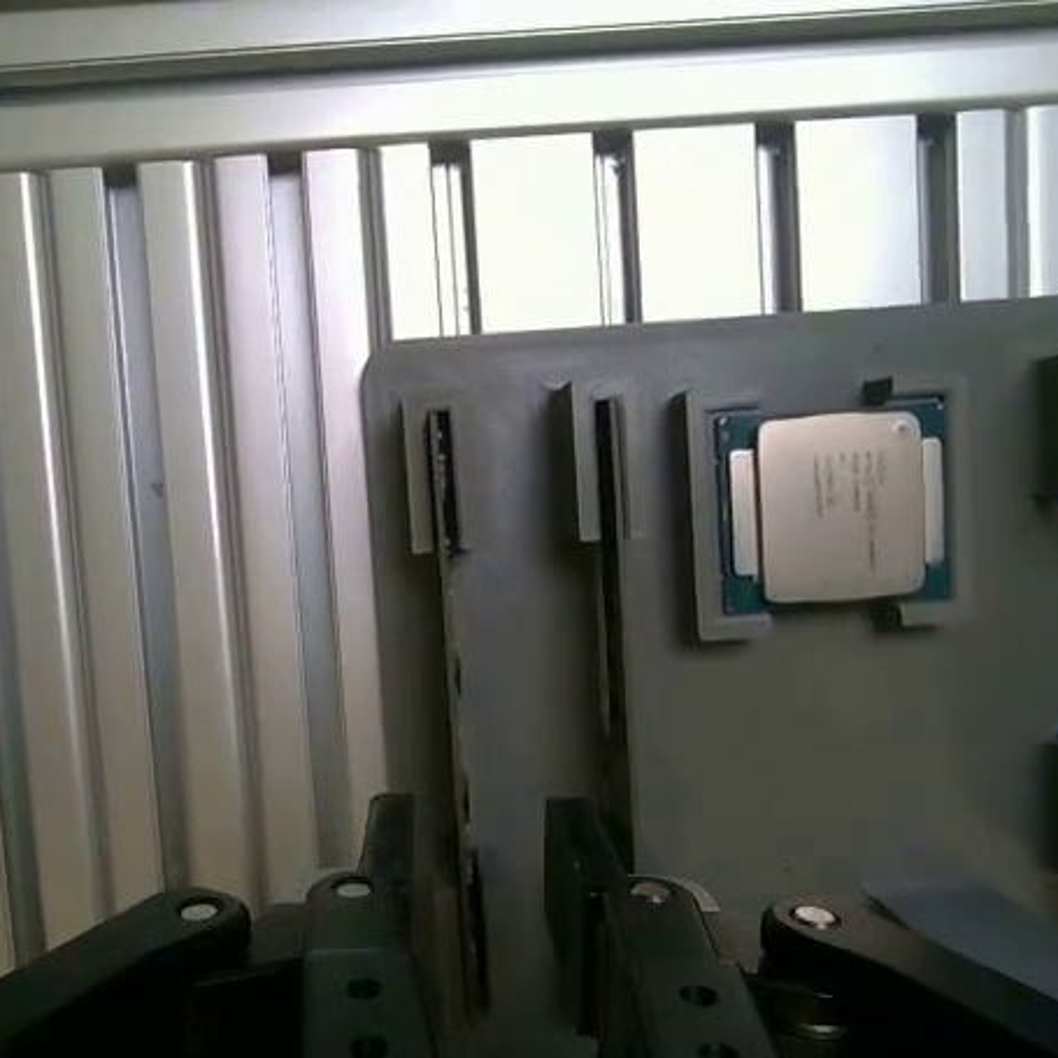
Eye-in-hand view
Q1. How wide does the processor chip near (840, 477) measure?
A) 8.1 cm
B) 11.7 cm
C) 3.8 cm
D) 5.6 cm
A1. C

Q2. What's the camera depth reading for the processor chip near (840, 477)?
A) 20.5 cm
B) 6.7 cm
C) 11.7 cm
D) 3.8 cm
A2. A

